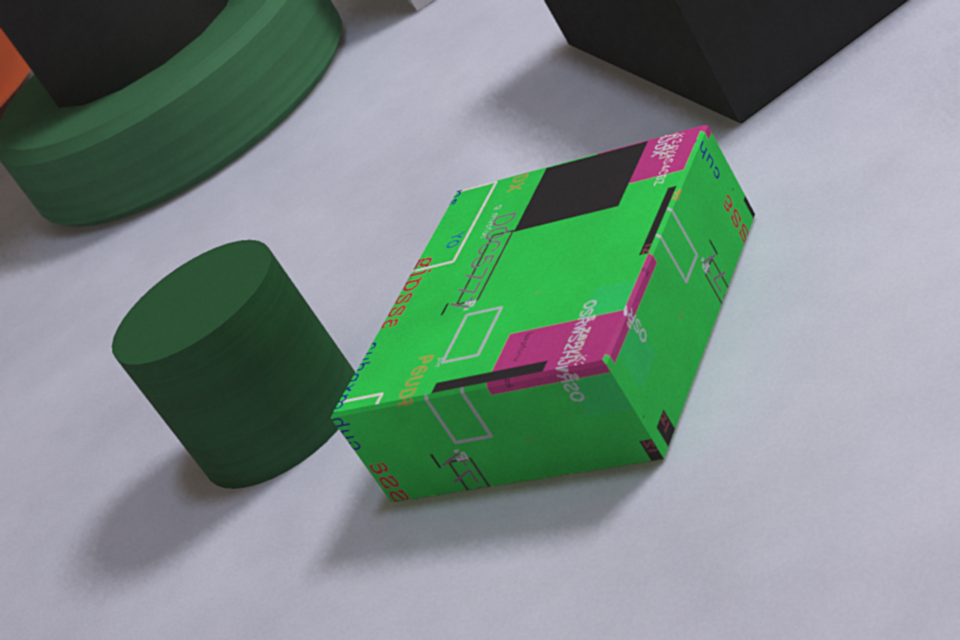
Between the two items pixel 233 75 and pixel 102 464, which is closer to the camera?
pixel 102 464

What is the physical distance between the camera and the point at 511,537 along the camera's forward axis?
0.402 metres

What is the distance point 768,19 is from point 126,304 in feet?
0.762

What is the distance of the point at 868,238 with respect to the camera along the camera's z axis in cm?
42.2

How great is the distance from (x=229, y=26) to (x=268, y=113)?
3.3cm

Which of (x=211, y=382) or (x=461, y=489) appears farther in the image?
(x=211, y=382)

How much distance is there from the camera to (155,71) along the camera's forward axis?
0.659 meters

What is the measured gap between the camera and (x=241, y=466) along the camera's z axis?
1.542 feet

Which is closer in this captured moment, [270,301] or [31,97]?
[270,301]

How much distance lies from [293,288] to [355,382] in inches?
2.10

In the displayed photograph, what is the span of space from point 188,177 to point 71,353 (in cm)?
8.5

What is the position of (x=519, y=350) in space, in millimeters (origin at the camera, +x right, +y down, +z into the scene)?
(8, 6, 402)

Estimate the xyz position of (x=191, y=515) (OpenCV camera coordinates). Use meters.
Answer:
(-0.072, 0.049, 0.478)

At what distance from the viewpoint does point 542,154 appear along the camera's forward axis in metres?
0.538

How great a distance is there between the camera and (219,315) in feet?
1.495

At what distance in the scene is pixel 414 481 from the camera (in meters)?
0.427

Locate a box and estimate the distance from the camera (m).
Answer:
(551, 322), 0.404 m

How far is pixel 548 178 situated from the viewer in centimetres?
45.8
